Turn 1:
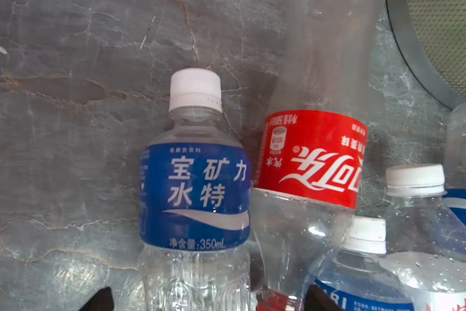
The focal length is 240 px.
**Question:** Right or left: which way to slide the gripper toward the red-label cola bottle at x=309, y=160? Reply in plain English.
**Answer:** Easy: right.

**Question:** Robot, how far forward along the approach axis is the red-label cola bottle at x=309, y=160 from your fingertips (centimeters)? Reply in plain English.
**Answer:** Around 5.3 cm forward.

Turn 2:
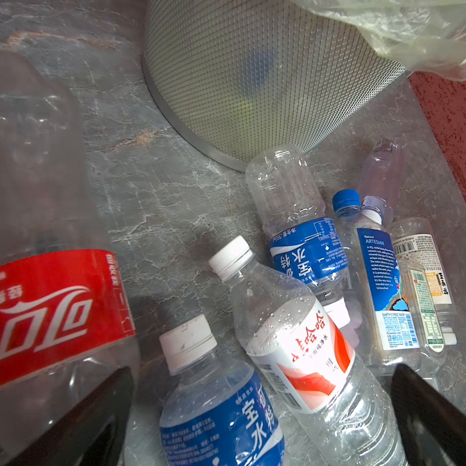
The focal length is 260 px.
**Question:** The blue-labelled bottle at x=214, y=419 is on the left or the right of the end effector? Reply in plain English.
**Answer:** Left.

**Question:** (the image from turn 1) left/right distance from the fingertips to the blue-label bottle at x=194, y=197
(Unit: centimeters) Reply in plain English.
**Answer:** 0.5 cm left, roughly.

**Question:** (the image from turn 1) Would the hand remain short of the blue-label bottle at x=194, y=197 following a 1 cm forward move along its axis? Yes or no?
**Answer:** Yes

